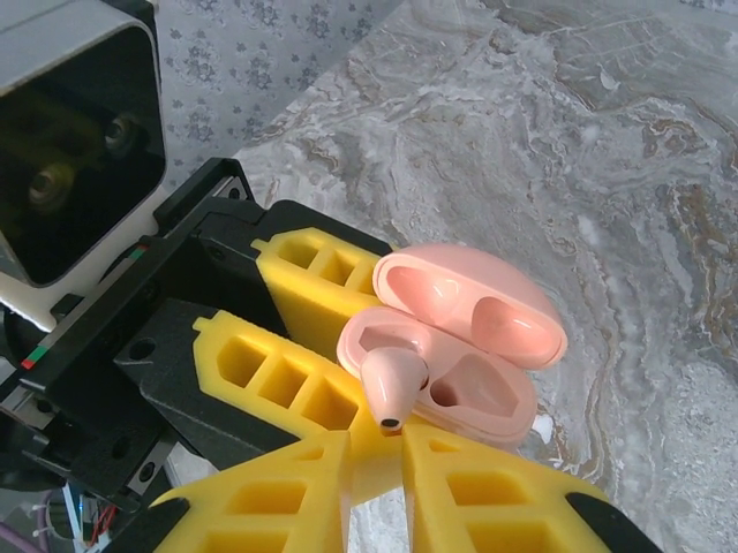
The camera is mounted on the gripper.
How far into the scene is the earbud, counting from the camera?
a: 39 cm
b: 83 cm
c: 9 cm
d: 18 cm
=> c
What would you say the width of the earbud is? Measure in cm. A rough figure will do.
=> 1 cm
